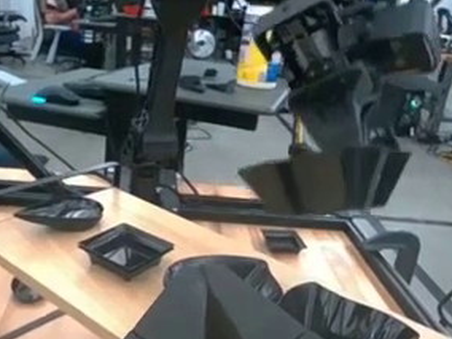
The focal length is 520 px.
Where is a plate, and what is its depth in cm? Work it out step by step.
Location: (328, 182)
Opposite edges: (323, 151), (325, 214)
Size in pixels = √((325 − 323)² + (214 − 151)²) = 63 px
True size ≈ 4.8 cm
Distance from the camera = focal length × true size / size in pixels = 520 × 4.8 / 63 = 39.6 cm
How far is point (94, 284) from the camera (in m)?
0.428
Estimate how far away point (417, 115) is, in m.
4.594
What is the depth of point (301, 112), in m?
0.390
